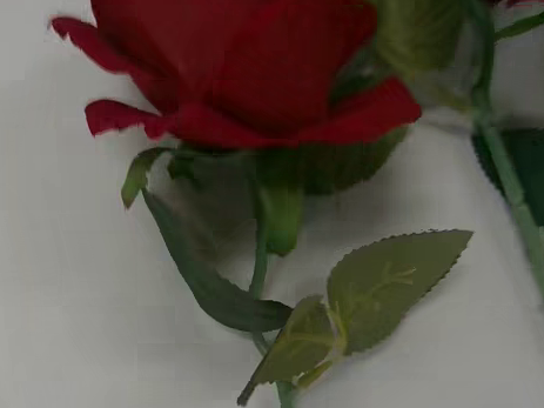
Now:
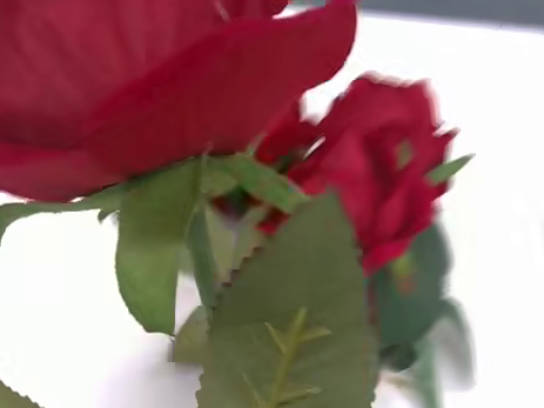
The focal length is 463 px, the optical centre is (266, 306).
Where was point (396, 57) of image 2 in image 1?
out of view
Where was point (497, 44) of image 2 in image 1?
out of view
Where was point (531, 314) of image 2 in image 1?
out of view
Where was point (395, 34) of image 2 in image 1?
out of view
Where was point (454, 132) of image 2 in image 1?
out of view
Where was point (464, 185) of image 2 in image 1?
out of view
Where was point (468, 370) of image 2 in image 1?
out of view
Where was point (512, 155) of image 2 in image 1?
out of view
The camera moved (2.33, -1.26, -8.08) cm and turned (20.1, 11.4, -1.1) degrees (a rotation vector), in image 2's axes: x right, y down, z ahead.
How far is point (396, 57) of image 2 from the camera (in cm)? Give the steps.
In image 1: out of view, so can't triangulate
Depth ≈ 36.8 cm
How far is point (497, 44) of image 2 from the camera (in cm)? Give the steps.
In image 1: out of view, so can't triangulate
Depth ≈ 40.5 cm
